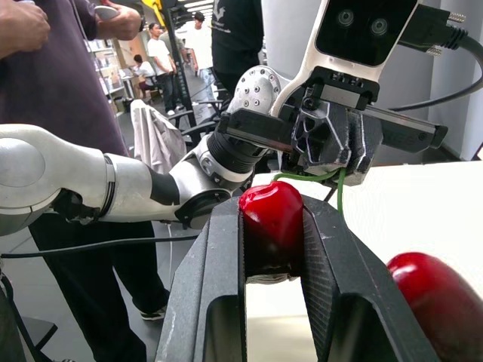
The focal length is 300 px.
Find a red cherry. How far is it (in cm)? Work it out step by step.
Pixel: (270, 219)
Endpoints: (269, 184), (277, 274)
Size in pixels = sqrt((277 - 269)^2 + (274 - 184)^2) = 90 px
Actual size ≈ 2.6 cm
Distance = focal length * actual size / size in pixels = 300 * 2.6 / 90 = 8.7 cm
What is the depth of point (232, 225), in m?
0.076
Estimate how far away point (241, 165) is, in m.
0.318
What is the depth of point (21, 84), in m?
0.611
